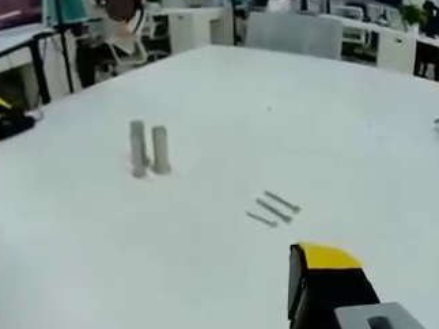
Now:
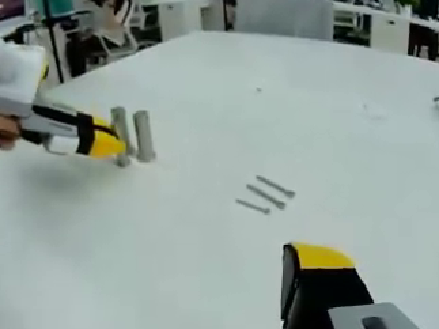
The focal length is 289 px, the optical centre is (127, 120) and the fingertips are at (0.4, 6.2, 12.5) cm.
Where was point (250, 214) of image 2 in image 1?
[258, 226]
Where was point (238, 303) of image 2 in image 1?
[247, 307]
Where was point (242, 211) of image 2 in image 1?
[251, 223]
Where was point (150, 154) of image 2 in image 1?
[165, 166]
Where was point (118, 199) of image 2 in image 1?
[132, 208]
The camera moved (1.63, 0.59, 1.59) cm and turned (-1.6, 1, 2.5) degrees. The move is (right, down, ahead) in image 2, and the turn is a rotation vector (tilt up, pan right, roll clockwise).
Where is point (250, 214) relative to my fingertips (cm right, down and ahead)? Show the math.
Match in image 1: (258, 226)
Lens distortion: too large to triangulate
Depth: about 25.9 cm
Right of the camera: about 12.2 cm
Down from the camera: about 9.3 cm
From the fingertips = (right, down, depth) - fingertips = (12.2, 9.3, 25.9) - (0.4, 6.2, 12.5) = (11.8, 3.1, 13.4) cm
Between the fingers? no
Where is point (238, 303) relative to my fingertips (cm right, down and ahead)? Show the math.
Match in image 1: (247, 307)
Lens distortion: too large to triangulate
Depth: about 17.6 cm
Right of the camera: about 8.4 cm
Down from the camera: about 13.9 cm
From the fingertips = (right, down, depth) - fingertips = (8.4, 13.9, 17.6) - (0.4, 6.2, 12.5) = (8.0, 7.7, 5.1) cm
Between the fingers? no
